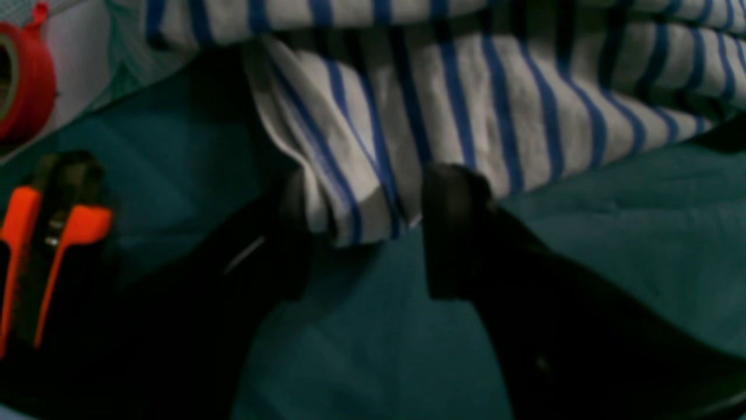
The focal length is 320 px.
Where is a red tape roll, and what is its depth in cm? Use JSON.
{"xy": [27, 69], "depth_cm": 10.7}
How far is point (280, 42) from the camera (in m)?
0.10
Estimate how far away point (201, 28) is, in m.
0.10
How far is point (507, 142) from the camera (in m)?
0.13
